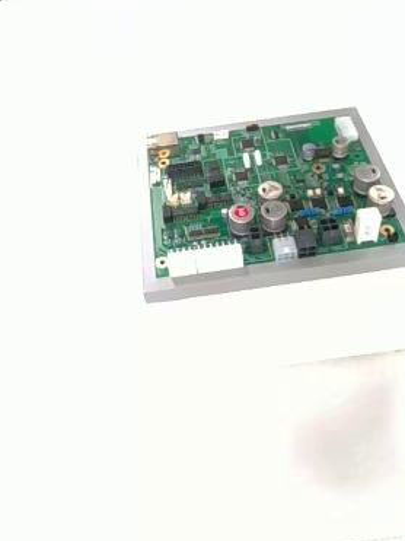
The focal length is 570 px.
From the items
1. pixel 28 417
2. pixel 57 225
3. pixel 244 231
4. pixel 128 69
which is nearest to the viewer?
pixel 244 231

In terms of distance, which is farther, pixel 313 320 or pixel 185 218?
pixel 313 320

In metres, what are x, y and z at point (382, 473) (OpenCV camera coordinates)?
(0.139, 0.155, 0.462)

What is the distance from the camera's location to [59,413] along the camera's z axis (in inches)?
20.09

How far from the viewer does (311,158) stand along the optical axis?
0.459 meters

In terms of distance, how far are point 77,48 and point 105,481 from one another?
632 millimetres

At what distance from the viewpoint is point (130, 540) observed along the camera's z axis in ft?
1.476

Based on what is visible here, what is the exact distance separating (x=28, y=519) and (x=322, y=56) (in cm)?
66.3

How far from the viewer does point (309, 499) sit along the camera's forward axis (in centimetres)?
45.5

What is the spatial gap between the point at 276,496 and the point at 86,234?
1.066 feet

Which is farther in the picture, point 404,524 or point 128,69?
point 128,69

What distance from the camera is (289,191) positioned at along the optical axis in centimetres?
43.9

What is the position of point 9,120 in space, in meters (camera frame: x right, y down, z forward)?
(-0.259, -0.201, 0.747)

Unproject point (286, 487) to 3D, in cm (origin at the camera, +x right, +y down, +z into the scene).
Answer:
(6.4, 16.5, 46.2)

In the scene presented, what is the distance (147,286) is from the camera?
1.310 ft

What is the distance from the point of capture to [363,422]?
1.595 feet

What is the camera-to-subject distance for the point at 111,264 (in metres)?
0.600

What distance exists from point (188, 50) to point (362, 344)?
51.4 centimetres

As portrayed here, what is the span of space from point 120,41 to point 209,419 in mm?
602

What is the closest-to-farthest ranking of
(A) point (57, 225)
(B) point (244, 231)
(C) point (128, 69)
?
(B) point (244, 231), (A) point (57, 225), (C) point (128, 69)

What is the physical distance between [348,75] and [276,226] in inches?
17.38

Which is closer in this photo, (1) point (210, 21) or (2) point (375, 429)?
(2) point (375, 429)

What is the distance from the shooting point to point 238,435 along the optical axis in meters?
0.488
